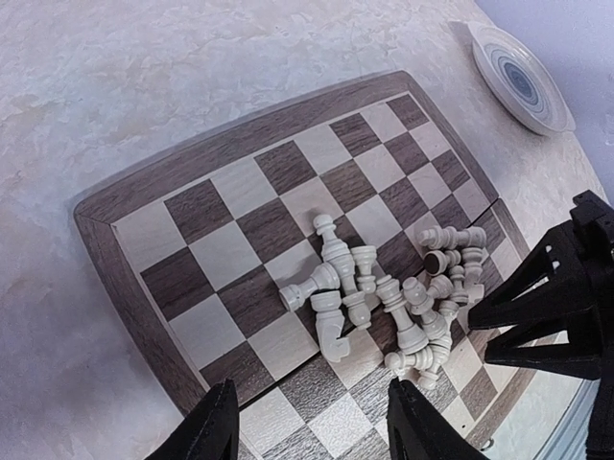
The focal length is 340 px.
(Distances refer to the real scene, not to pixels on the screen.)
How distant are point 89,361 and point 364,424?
166 mm

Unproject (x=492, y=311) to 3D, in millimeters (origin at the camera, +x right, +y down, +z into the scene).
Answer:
(102, 45, 165)

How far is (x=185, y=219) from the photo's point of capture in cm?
18.1

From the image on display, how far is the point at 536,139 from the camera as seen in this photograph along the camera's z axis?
365 mm

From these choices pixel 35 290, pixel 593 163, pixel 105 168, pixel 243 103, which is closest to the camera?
pixel 35 290

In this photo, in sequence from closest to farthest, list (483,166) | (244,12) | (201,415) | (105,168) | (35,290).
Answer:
(201,415)
(35,290)
(105,168)
(244,12)
(483,166)

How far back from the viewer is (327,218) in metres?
0.196

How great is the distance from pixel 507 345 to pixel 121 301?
0.223 m

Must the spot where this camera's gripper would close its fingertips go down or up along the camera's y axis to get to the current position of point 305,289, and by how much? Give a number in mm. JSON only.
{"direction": "up", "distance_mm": 20}

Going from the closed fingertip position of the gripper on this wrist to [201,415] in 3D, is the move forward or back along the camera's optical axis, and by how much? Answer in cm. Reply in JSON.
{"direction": "back", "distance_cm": 2.0}

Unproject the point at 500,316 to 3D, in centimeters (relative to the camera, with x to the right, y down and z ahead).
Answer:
(10.5, 4.7, 16.0)

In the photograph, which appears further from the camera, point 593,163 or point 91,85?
point 593,163

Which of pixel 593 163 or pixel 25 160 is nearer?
pixel 25 160

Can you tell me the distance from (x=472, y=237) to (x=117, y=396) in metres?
0.250

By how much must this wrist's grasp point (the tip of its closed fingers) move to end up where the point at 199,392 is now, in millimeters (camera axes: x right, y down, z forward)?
(-57, 32, 61)

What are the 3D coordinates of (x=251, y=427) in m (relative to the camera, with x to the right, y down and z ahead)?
(-0.030, 0.104, 0.157)

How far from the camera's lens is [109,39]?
227 mm

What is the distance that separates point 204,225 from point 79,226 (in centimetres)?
7.5

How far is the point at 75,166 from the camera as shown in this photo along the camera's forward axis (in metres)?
0.192

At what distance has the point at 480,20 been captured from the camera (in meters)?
0.432

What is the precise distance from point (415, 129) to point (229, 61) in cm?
16.3

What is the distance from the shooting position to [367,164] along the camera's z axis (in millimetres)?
229

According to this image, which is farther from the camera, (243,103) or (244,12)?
(244,12)

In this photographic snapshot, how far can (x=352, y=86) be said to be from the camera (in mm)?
250

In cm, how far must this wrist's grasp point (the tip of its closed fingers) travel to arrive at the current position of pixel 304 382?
8.5

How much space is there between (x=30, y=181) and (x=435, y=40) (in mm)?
443

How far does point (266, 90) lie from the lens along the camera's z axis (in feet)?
0.833
